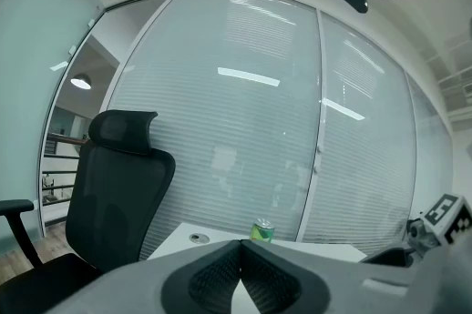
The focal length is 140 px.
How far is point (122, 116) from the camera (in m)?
0.407
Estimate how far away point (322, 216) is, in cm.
60.1
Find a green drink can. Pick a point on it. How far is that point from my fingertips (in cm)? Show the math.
Where the fingertips would meet: at (251, 238), depth: about 11.0 cm
Green drink can: at (262, 229), depth: about 35.7 cm
Ahead = object depth - fingertip depth = 35.7 - 11.0 = 24.7 cm
Right of the fingertips: about 4.8 cm
Down from the fingertips: about 9.7 cm
Distance = sqrt(ahead^2 + right^2 + down^2) = sqrt(24.7^2 + 4.8^2 + 9.7^2) = 27.0 cm
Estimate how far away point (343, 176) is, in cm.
60.5
